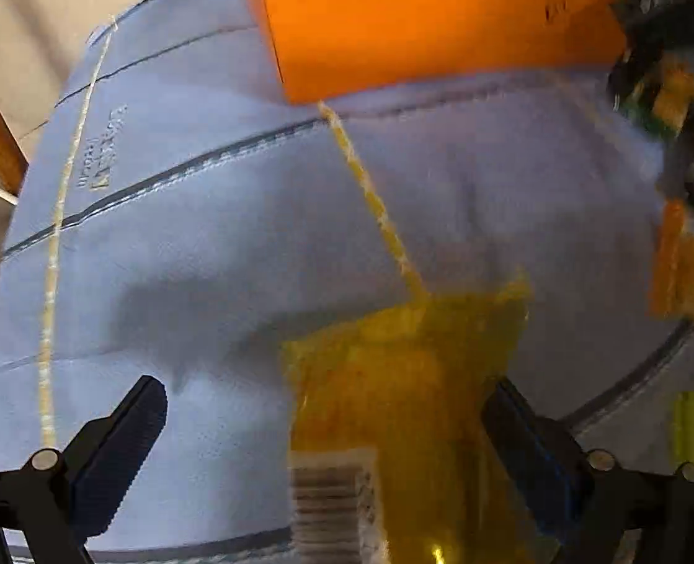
From the camera, how far is the surface at (592, 421)? Answer in a sentence. From the look of it, the surface at (592, 421) is 4.4 inches from the camera.
how far away is the surface at (146, 129) from the camera in this shot
Answer in a sentence. From the viewpoint of this photo, the surface at (146, 129) is 7.6 inches away.
The surface at (219, 5): more than 20 inches from the lens or not? Write 1 for yes and 0 for no. 0
how far away is the surface at (105, 336) from the surface at (592, 421)
Answer in a sentence. Measured point to point, the surface at (592, 421) and the surface at (105, 336) are 7.6 inches apart.
In terms of distance to the camera, which is greater: the surface at (241, 370) or the surface at (561, 466)? Answer in a sentence. Of the surface at (241, 370) and the surface at (561, 466), the one sitting further away is the surface at (241, 370).
Give me the depth of the surface at (202, 100). Answer in a sentence. From the lens, the surface at (202, 100) is about 7.9 inches away.
At what distance from the camera does the surface at (105, 336) appear? Answer in a sentence. The estimated depth of the surface at (105, 336) from the camera is 5.2 inches.
Next, the distance between the surface at (241, 370) and the surface at (561, 466). Answer in a sentence. As the crow flies, the surface at (241, 370) to the surface at (561, 466) is 4.1 inches.
